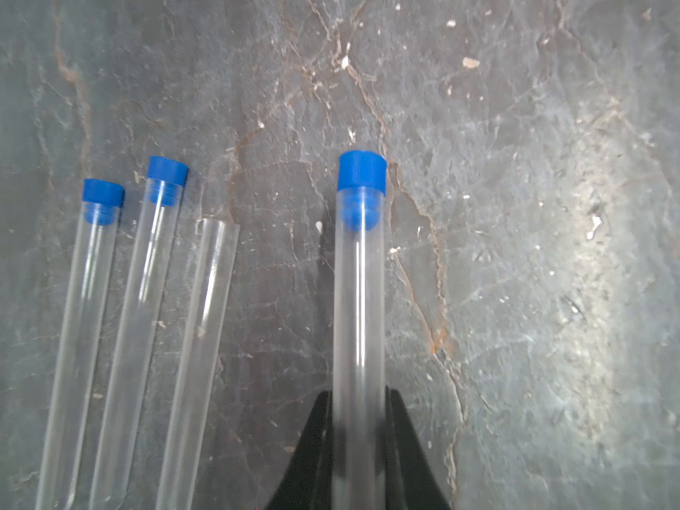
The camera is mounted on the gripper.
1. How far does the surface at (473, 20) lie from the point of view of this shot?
The depth is 11.2 centimeters.
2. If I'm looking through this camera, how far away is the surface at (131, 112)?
Depth: 16.7 centimeters.
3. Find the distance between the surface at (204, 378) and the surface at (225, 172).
approx 9.2 centimeters
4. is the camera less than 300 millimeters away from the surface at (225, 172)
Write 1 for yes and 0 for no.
1
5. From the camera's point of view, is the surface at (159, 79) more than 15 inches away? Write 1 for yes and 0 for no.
0
